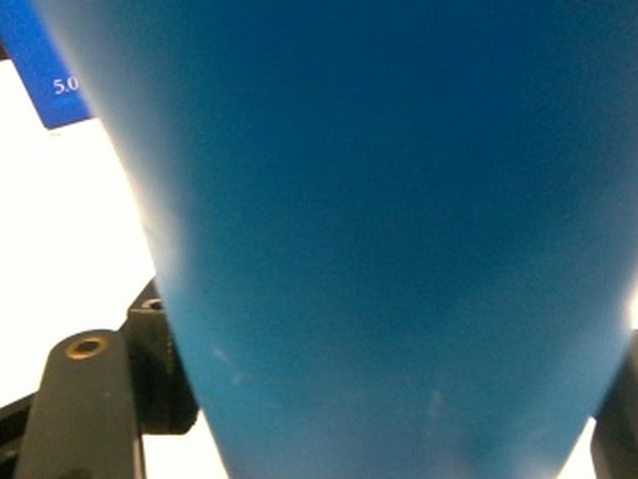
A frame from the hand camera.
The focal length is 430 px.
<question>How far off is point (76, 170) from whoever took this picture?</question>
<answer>Around 11.2 inches</answer>
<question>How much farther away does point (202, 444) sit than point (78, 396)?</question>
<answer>Around 3.1 inches</answer>
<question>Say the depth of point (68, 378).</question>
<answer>Around 2.6 inches</answer>
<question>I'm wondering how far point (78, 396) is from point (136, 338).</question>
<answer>Around 0.7 inches</answer>
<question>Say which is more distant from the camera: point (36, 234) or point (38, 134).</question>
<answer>Point (38, 134)</answer>
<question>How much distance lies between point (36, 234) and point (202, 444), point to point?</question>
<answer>Around 6.5 inches</answer>
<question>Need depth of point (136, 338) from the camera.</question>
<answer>Around 3.1 inches</answer>
